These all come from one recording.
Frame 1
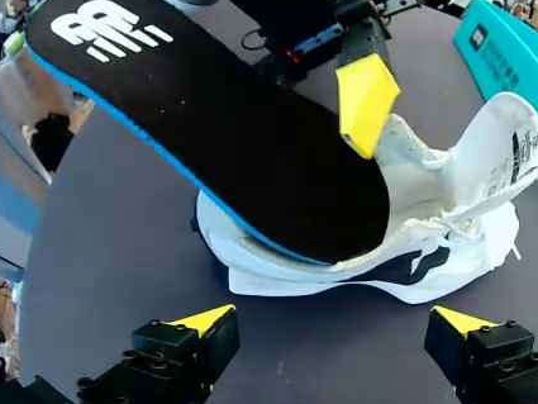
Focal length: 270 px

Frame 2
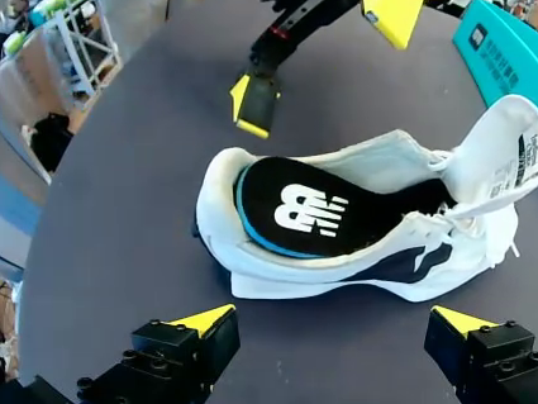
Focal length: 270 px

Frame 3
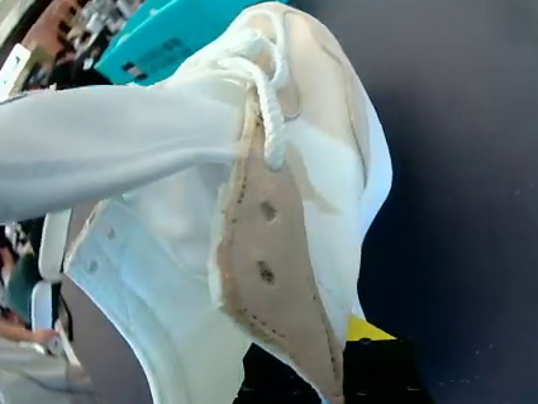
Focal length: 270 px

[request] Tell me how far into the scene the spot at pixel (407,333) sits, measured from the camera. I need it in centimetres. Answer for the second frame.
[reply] It's about 18.9cm away.
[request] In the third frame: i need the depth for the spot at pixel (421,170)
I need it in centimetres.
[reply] 17.9cm.
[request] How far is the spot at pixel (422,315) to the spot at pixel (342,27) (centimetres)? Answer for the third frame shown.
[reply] About 32.4cm.
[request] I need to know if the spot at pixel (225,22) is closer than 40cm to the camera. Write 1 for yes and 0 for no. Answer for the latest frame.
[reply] 1
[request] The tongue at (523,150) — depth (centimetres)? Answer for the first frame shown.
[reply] Estimated at 9.1cm.
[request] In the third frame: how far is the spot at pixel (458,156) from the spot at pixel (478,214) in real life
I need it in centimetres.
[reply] I get 4.9cm.
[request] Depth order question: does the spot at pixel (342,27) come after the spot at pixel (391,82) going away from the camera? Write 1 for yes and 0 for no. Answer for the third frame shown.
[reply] 1
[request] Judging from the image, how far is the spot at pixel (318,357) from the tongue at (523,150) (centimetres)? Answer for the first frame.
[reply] Roughly 20.9cm in a straight line.
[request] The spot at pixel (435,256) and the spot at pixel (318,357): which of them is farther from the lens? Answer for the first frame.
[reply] The more distant is the spot at pixel (318,357).
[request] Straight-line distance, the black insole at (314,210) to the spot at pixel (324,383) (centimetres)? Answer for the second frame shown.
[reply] About 14.4cm apart.
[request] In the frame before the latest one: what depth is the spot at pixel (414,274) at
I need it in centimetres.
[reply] Approximately 16.4cm.
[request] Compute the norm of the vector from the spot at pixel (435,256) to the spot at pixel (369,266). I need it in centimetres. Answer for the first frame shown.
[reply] I get 6.5cm.
